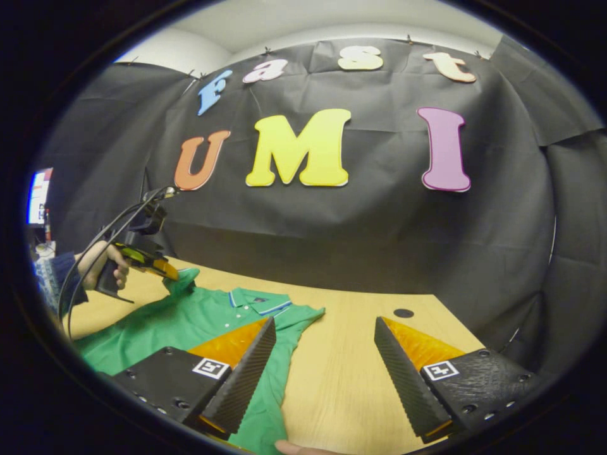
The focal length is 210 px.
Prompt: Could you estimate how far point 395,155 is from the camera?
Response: 20.3 inches

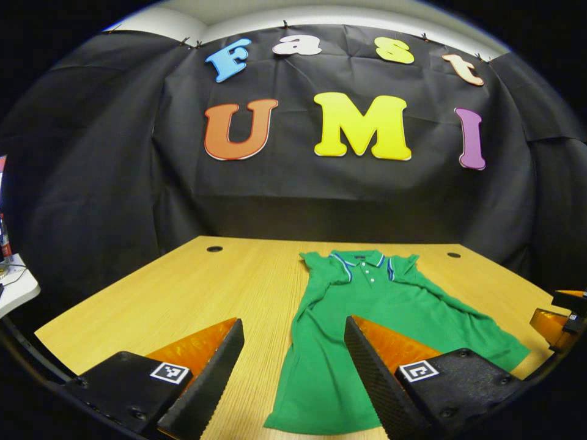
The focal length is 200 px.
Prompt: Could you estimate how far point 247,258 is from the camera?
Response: 22.3 inches

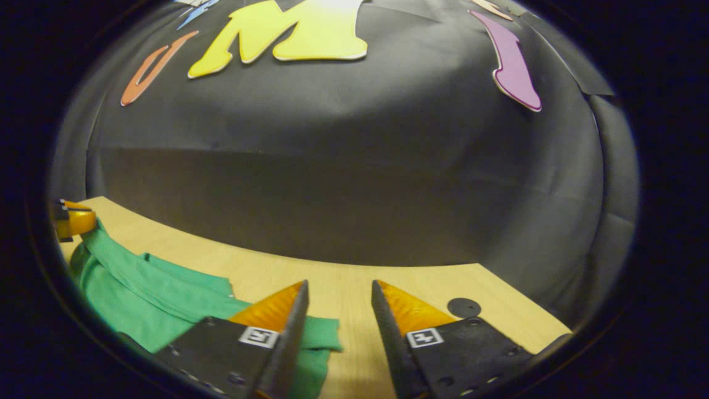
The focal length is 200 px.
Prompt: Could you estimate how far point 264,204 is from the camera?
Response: 10.5 inches

